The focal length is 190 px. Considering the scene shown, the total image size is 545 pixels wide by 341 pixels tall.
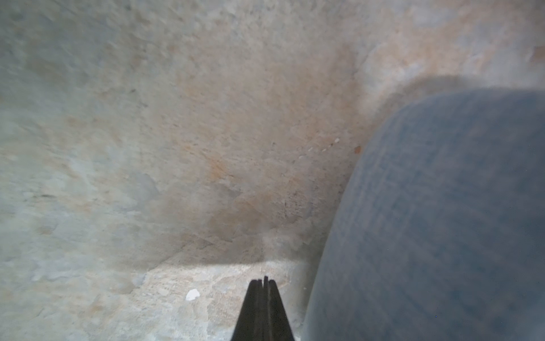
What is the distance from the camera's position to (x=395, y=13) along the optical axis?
72mm

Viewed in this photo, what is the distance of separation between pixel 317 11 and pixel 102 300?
0.167 m

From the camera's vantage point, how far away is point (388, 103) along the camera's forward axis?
8.3cm

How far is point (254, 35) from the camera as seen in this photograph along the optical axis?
0.234 feet

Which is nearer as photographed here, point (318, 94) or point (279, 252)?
point (318, 94)

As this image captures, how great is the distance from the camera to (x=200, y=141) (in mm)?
82

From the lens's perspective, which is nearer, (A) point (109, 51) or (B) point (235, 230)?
(A) point (109, 51)

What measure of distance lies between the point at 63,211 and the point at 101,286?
4.3 cm

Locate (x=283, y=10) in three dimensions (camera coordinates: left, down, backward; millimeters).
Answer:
(-7, -57, -70)

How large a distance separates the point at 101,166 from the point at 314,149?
9.3 centimetres

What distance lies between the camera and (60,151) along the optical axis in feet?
0.258

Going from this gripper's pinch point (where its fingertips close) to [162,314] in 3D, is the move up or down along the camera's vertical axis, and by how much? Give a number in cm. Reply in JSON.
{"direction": "down", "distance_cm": 2.5}

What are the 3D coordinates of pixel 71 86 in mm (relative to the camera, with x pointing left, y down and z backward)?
(73, -32, -72)

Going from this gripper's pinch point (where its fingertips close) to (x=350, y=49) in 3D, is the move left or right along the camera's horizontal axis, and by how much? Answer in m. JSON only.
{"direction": "right", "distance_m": 0.033}

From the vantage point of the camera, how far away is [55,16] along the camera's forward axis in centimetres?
6.5

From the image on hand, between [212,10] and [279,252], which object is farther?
[279,252]

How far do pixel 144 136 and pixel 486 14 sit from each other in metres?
0.144

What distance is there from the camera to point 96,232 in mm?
92

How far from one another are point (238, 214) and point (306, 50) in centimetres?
7.3

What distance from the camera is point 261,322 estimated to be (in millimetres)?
67

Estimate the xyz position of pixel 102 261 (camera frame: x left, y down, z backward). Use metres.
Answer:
(0.084, 0.040, -0.097)

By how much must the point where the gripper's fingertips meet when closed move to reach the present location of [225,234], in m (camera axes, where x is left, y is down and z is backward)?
(0.021, -0.023, -0.002)

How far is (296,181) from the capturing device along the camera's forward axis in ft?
0.299

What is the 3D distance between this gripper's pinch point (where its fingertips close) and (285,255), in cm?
1.7

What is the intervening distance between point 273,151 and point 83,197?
8.7cm
